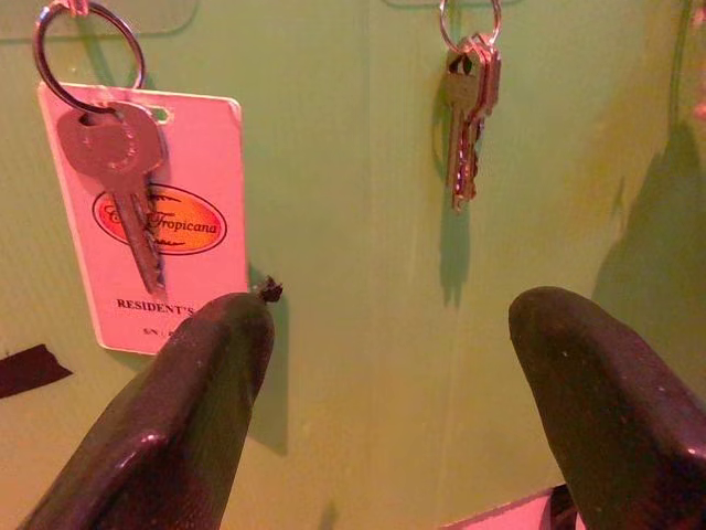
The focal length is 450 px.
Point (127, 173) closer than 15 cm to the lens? Yes
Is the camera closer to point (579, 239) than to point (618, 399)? No
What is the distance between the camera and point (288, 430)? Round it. 20 cm
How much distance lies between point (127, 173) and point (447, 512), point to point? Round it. 26 cm
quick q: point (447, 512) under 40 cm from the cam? Yes
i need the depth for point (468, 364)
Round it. 22 cm
